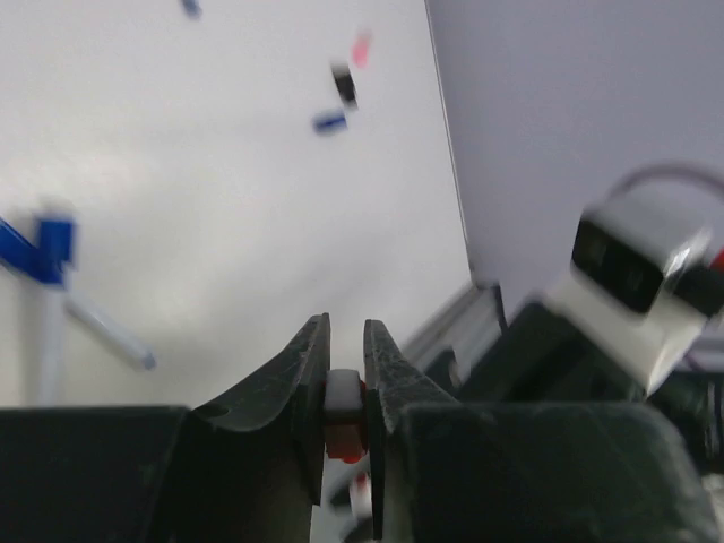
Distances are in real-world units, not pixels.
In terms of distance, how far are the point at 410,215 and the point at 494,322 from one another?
310 millimetres

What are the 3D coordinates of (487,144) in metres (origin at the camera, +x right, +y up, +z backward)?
(0.184, 0.202, -0.668)

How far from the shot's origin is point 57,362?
21.8cm

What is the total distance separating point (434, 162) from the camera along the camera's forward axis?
584mm

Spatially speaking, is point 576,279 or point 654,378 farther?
point 576,279

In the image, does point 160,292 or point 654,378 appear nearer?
point 654,378

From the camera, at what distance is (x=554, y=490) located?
0.030 meters

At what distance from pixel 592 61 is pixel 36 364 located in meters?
0.658

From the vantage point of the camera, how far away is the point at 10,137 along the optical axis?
207 millimetres

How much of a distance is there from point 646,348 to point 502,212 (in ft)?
1.754

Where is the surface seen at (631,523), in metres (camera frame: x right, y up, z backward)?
(0.017, -0.016, -0.028)

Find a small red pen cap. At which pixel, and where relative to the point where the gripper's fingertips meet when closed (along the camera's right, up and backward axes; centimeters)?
(342,436), offset (0.0, -2.4, 3.8)

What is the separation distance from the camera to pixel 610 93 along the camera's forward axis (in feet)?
1.859

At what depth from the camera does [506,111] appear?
63.8 centimetres

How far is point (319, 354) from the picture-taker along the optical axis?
0.110 metres

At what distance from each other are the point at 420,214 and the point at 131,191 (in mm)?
355

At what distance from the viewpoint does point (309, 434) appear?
0.301 ft

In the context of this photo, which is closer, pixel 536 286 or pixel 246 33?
pixel 246 33
